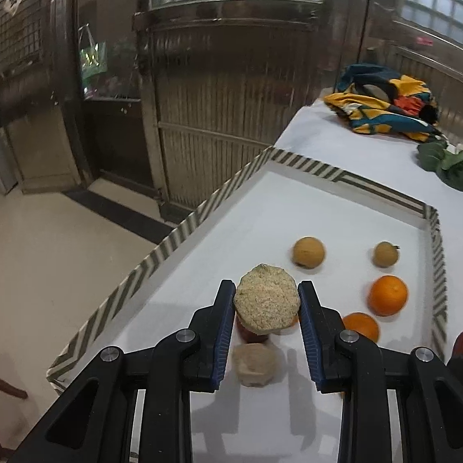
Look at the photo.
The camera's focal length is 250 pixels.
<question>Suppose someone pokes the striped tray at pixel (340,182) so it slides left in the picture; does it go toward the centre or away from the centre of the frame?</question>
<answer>Toward the centre</answer>
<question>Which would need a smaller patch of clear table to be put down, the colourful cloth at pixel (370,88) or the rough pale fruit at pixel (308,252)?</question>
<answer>The rough pale fruit</answer>
